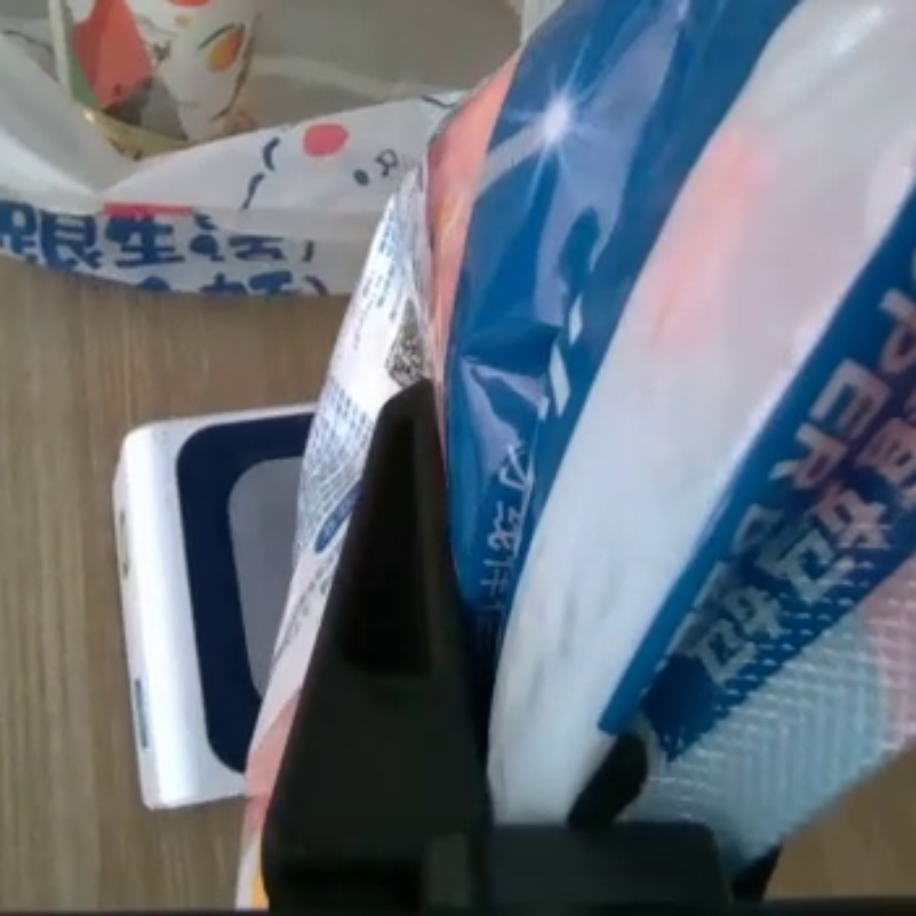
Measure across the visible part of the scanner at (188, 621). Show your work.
True size ≈ 9.4 cm
Edges: (163, 810), (217, 415)
Size in pixels = sqrt((217 - 163)^2 + (810 - 415)^2) = 399 px
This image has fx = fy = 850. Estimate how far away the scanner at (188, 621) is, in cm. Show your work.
Depth = focal length * true size / size in pixels = 850 * 9.4 / 399 = 20.0 cm
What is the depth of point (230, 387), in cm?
28.1
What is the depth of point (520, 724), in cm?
6.8
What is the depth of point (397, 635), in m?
0.079
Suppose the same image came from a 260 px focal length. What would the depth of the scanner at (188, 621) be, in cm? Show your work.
Depth = focal length * true size / size in pixels = 260 * 9.4 / 399 = 6.1 cm
